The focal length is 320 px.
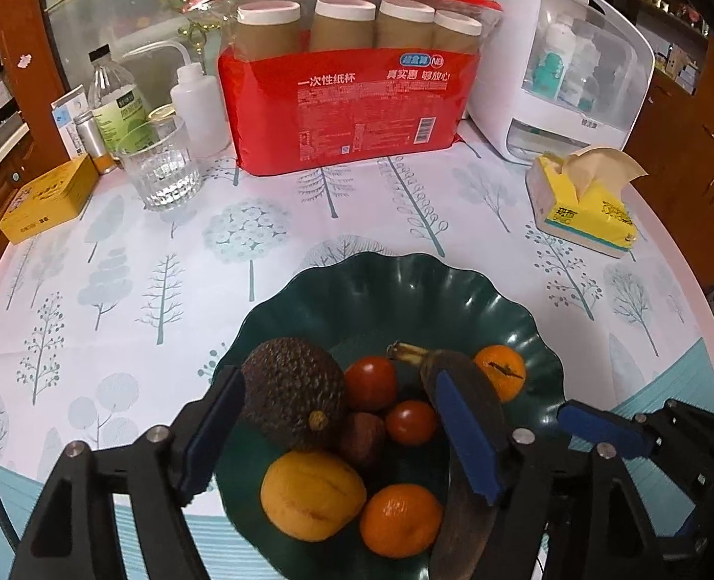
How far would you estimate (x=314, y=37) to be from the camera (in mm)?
209

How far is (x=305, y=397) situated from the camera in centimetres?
13.8

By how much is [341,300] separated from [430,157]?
24.8cm

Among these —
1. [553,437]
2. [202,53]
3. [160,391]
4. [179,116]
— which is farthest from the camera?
[202,53]

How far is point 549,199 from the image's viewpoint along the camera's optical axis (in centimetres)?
28.3

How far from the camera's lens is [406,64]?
0.813 ft

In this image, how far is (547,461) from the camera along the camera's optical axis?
6.4 centimetres

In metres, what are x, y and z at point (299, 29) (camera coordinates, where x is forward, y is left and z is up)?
(0.195, 0.045, 0.222)

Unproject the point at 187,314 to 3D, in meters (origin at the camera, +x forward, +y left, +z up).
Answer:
(0.229, 0.137, -0.020)

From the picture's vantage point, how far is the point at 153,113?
31.4 cm

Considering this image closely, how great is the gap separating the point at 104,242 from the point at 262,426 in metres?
0.298

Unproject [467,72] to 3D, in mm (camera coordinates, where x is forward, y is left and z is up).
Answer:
(274, -128, 242)

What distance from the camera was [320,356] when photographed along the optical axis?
6.20 inches

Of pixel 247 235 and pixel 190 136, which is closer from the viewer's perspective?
pixel 247 235

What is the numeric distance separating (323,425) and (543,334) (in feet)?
0.670

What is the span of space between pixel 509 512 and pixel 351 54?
0.312m

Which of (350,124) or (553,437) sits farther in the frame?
(350,124)

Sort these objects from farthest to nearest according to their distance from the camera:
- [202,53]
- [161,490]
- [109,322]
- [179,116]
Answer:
[202,53] → [179,116] → [109,322] → [161,490]

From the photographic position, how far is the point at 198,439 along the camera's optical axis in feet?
0.230

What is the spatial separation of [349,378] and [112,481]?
13.7 centimetres

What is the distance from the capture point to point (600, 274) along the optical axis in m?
0.278

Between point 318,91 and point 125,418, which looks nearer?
point 125,418
